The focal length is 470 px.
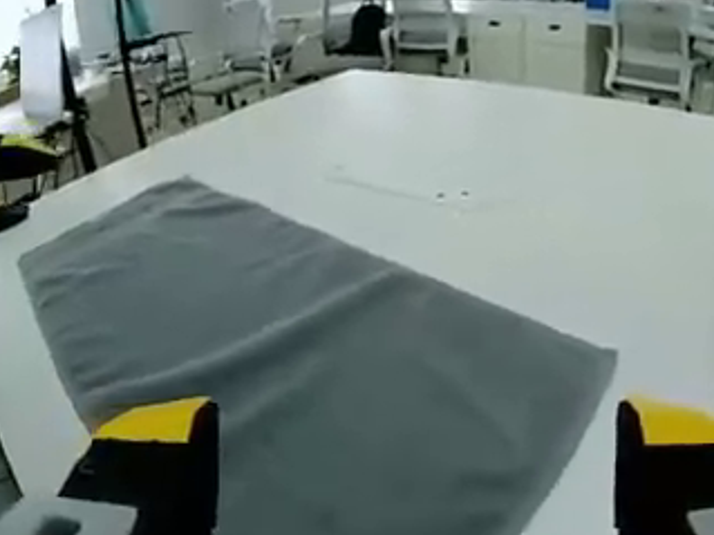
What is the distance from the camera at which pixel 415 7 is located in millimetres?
2763

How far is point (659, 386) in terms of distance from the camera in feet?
1.04

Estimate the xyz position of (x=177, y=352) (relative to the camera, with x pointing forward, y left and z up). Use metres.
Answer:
(0.424, 0.169, -0.084)

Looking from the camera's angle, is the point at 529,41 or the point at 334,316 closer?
the point at 334,316

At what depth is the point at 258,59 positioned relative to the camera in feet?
10.83

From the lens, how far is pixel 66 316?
481 millimetres

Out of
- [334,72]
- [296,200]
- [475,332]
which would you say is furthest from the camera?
[334,72]

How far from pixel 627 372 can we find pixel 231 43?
12.476 feet

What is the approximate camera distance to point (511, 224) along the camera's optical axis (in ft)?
1.77

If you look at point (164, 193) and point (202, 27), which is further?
point (202, 27)

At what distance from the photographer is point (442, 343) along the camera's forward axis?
40.4 cm

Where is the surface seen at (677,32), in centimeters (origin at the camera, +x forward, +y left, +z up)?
(189.1, -172.1, 121.8)

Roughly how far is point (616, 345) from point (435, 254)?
22.2 centimetres

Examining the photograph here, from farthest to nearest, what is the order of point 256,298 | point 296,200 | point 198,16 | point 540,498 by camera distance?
1. point 198,16
2. point 296,200
3. point 256,298
4. point 540,498

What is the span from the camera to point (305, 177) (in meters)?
0.72

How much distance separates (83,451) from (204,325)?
6.99 inches

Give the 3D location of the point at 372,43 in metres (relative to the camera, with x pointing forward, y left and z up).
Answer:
(2.783, -0.084, 1.419)

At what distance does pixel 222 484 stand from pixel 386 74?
46.98 inches

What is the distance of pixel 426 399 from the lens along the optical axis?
356mm

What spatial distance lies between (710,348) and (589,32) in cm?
251.9

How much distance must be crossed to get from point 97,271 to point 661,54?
8.687 feet

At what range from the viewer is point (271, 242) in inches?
22.38

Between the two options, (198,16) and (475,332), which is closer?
(475,332)
